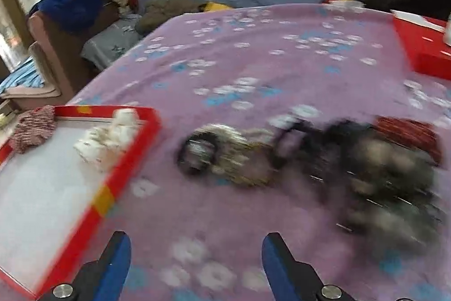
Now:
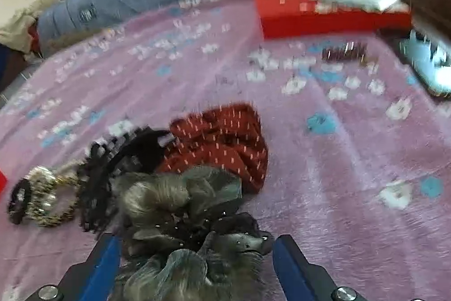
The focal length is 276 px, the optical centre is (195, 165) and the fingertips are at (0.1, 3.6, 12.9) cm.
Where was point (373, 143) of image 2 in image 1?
out of view
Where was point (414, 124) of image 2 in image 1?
out of view
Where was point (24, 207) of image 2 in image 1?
[211, 160]
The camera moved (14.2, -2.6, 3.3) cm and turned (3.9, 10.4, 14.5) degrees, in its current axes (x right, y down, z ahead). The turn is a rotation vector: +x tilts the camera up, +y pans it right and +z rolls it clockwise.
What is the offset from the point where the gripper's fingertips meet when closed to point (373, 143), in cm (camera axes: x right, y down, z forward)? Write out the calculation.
Same point in image 1: out of view, so can't triangulate
Depth ≈ 18.4 cm
Right of the camera ≈ 14.0 cm
Down from the camera ≈ -1.8 cm
From the fingertips = (right, down, depth) − fingertips = (14.0, -1.8, 18.4) − (0.1, 3.6, 12.9) = (13.9, -5.4, 5.5) cm
Is that point where the fingertips would close? no
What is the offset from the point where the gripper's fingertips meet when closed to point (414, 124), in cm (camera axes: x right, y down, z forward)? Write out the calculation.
Same point in image 1: out of view, so can't triangulate
Depth ≈ 17.9 cm
Right of the camera ≈ 18.7 cm
Down from the camera ≈ -3.5 cm
From the fingertips = (right, down, depth) − fingertips = (18.7, -3.5, 17.9) − (0.1, 3.6, 12.9) = (18.6, -7.1, 5.0) cm
Is that point where the fingertips would close? no
